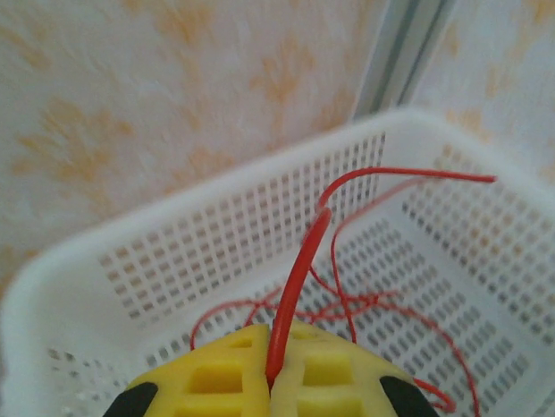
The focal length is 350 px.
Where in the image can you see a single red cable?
(300, 260)

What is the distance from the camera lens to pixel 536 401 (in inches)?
10.11

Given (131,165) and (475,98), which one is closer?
(131,165)

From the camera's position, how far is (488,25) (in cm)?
25.5

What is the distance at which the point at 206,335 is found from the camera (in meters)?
0.272

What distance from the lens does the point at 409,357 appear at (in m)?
0.276

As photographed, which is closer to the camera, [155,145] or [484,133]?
[155,145]

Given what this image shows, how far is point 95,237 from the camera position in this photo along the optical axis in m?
0.202

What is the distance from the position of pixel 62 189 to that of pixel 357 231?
255 mm

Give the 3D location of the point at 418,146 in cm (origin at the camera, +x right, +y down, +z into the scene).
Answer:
(12.8, -5.6, 31.9)

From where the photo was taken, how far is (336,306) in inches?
11.67

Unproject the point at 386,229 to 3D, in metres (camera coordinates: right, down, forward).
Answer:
(0.109, 0.021, 0.353)

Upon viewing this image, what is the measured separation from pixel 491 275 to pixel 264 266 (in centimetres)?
19.7

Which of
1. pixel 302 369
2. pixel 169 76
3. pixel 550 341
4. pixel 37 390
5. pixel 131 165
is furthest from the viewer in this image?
pixel 550 341

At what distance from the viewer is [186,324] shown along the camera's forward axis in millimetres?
273

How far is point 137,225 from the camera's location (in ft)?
0.692

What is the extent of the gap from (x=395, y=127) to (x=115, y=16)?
9.24 inches

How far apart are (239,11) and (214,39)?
2.0cm
